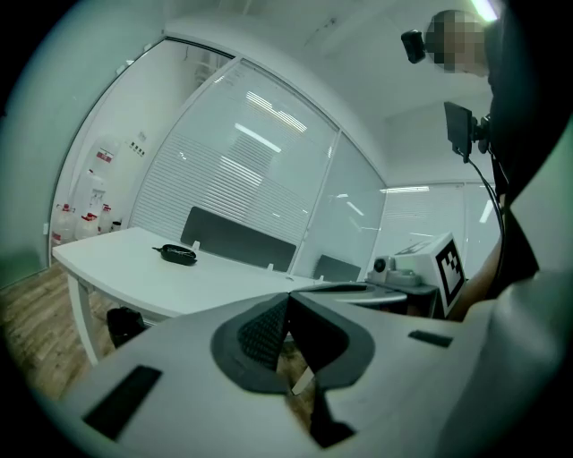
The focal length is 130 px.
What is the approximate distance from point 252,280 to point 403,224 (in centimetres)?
216.9

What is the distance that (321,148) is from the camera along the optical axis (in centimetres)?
115.7

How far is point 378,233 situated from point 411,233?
49.3 cm

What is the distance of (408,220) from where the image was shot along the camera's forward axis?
1.60 metres

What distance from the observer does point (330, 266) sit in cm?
128.3

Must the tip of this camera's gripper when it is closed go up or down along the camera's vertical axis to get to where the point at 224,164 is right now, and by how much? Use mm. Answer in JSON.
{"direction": "up", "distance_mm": 465}

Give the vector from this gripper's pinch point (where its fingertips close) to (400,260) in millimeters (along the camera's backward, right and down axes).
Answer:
(-13, 119, -17)

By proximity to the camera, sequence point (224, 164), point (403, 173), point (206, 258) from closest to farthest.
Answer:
point (206, 258) → point (224, 164) → point (403, 173)

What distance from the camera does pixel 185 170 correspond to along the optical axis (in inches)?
26.00

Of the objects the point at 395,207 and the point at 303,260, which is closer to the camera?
the point at 303,260

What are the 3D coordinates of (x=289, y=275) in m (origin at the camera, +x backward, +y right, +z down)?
(-1.015, 0.024, 0.370)

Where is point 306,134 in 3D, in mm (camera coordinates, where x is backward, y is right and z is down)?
(-1061, 179, -840)

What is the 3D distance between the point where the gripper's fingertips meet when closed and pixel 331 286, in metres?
0.05

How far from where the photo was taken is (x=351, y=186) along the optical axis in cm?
139.8

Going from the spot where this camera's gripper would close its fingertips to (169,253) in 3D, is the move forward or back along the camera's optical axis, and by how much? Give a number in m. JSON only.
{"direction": "forward", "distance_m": 0.319}

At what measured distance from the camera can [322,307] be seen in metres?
0.08

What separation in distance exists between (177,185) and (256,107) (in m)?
0.80

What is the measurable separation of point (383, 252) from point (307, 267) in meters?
1.31

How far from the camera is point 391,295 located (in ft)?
0.29

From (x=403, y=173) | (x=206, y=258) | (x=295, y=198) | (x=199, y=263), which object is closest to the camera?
(x=199, y=263)

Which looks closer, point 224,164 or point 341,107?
point 224,164

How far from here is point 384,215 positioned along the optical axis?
72.59 inches

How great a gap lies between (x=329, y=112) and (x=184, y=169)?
1500 millimetres

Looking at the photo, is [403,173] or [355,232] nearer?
[355,232]

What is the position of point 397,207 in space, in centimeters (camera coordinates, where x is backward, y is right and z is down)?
(-175.5, 174.1, -33.4)

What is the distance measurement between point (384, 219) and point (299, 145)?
5.608ft

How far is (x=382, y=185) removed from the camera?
5.995 ft
